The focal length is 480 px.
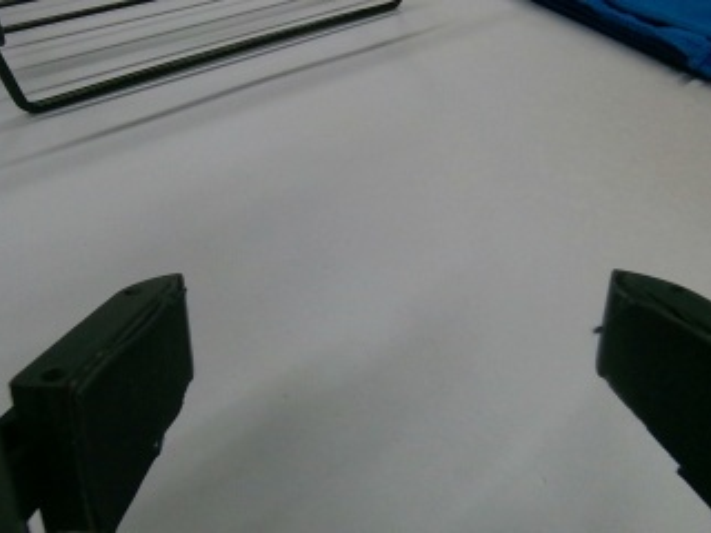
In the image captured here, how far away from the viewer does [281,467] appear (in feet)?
0.386

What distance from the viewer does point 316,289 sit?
0.150 metres

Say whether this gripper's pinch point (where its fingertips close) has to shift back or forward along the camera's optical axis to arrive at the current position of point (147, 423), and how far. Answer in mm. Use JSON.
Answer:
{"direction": "back", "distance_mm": 36}

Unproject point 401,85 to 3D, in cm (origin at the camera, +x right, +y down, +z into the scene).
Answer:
(2.1, -8.4, 22.3)

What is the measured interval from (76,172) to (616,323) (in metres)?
0.173

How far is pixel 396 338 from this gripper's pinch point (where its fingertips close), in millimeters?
34

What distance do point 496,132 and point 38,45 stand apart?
0.206 meters

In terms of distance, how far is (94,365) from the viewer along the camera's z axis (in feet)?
0.207

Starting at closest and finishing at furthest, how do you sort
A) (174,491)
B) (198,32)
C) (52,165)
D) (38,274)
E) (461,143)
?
(174,491), (38,274), (52,165), (461,143), (198,32)

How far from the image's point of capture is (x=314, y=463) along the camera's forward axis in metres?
0.119

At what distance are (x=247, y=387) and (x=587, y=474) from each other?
0.092 metres

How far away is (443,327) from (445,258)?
0.027m

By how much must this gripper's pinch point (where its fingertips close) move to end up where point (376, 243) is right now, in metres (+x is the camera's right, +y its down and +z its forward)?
(-0.001, -0.014, 0.052)

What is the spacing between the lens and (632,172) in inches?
8.03

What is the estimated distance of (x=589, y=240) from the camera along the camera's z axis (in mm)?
177

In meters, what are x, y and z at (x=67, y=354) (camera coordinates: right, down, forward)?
(-0.040, 0.012, 0.066)

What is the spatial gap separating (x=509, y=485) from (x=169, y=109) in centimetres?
18.1

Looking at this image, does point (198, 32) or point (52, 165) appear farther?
point (198, 32)

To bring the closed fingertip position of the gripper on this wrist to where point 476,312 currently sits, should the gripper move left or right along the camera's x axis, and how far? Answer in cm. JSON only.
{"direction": "right", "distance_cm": 3.0}

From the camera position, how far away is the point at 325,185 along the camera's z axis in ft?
0.585

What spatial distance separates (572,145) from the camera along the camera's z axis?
211mm

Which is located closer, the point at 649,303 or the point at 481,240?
the point at 649,303

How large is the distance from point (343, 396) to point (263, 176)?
89 millimetres

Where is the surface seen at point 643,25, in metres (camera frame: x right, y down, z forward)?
(0.154, -0.129, 0.260)

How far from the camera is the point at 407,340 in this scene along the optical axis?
14.3cm

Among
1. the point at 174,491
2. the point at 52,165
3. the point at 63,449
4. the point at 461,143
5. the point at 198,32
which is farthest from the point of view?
the point at 198,32

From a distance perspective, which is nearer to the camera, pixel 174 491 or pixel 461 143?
pixel 174 491
